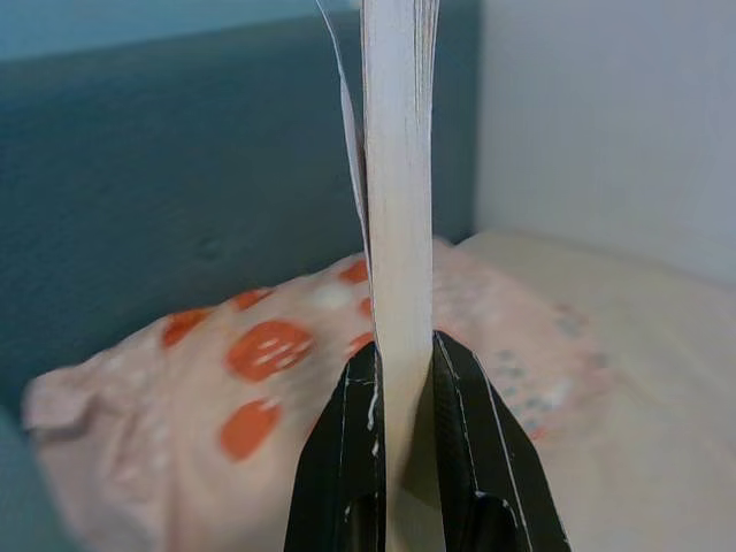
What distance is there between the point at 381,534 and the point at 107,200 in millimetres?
438

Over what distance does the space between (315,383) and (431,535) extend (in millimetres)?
353

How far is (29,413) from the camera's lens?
354mm

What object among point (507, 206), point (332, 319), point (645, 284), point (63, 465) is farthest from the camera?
point (507, 206)

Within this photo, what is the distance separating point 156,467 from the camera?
0.366 meters

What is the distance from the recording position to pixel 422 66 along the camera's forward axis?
9.3 cm

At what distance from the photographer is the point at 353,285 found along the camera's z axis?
22.13 inches

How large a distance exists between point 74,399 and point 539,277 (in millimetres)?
729

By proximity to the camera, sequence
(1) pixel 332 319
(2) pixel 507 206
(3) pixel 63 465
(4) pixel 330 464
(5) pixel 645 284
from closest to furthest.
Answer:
(4) pixel 330 464
(3) pixel 63 465
(1) pixel 332 319
(5) pixel 645 284
(2) pixel 507 206

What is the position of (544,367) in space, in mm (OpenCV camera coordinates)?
(202, 106, 549)

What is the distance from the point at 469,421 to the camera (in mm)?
77

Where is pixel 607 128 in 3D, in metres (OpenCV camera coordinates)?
(0.412, -0.258, 0.817)

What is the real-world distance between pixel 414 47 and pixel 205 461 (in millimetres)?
370

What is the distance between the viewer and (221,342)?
454mm

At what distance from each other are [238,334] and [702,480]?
0.534 meters

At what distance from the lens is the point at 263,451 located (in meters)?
0.381

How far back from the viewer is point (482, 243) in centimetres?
95.9

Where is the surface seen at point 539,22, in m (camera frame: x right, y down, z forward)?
(0.290, -0.438, 0.808)

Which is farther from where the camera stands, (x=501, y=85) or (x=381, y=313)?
(x=501, y=85)

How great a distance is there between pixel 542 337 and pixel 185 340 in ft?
1.342

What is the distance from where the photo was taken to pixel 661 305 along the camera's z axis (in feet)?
2.604

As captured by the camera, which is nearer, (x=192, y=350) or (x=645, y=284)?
(x=192, y=350)

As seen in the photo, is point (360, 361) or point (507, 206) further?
point (507, 206)
